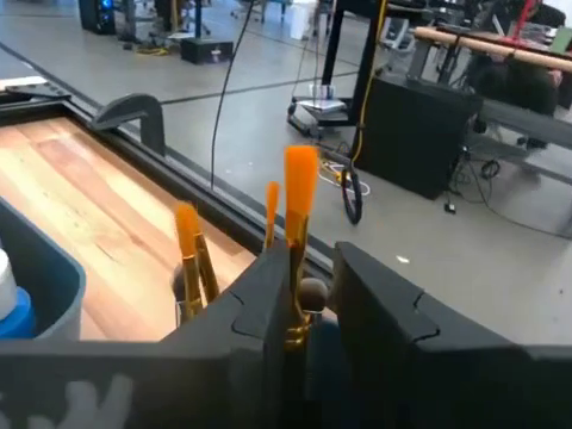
Q: So how far away from us is the upright paintbrush seen at (299,179) in this picture? Report lengths in meters.
A: about 0.10 metres
Q: how much farther is point (93,32) compared to point (503,35)
Report lengths in meters.
A: about 2.26 metres
Q: Give me the range from the camera to point (255,137). Report lengths in meters.
A: about 2.71 metres
Q: quick check: point (244,285) or point (536,45) closer to cam?
A: point (244,285)
Q: Of point (421,253) and point (501,79), which is a longer way from the camera?
A: point (501,79)
Q: What's the spatial distance between point (421,253) and the upright paintbrush seen at (299,179)? Report lengths in meters.
A: about 1.85 metres
